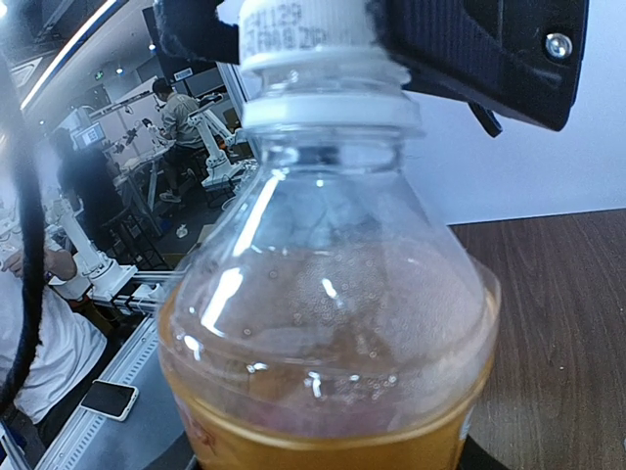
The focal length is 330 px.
camera to pixel 101,89 distance pls
3.57 meters
what depth is pixel 92,128 at
2.72 meters
Distance from pixel 180,139 to pixel 92,128?
0.98 meters
Does pixel 576,411 appear closer to the camera than pixel 135,327 in this picture? Answer yes or no.
yes
What's the z-distance of pixel 551,444 from the camera?
0.26 meters
